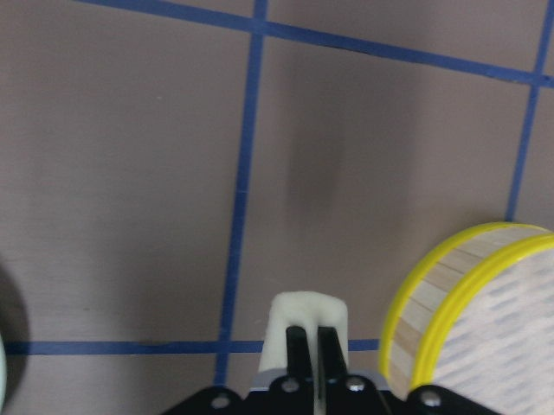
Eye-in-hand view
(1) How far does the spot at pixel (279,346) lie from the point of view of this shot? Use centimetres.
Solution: 16.1
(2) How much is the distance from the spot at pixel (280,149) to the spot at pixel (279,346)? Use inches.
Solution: 6.7
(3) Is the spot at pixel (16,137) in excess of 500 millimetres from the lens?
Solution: no
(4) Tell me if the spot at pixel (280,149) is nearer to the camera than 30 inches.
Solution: yes
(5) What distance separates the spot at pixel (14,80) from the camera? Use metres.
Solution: 0.253
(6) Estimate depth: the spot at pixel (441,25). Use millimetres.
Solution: 314
